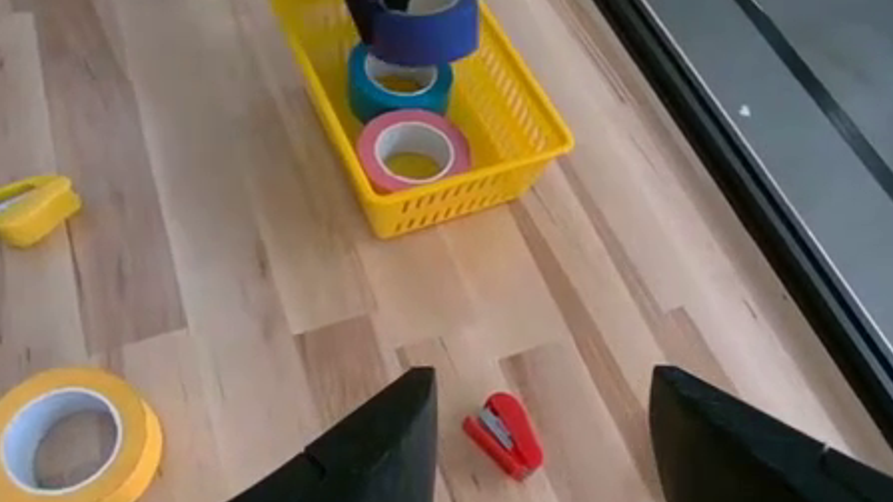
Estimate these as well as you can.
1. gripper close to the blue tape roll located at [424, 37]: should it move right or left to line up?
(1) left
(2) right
1
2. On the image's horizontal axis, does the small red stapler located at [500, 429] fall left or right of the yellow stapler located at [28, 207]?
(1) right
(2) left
1
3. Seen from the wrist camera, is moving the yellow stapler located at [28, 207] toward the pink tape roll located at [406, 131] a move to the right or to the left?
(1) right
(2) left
1
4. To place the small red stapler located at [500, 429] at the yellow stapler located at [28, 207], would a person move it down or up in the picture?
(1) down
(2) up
2
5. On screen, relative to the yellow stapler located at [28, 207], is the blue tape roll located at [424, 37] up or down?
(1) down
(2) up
2
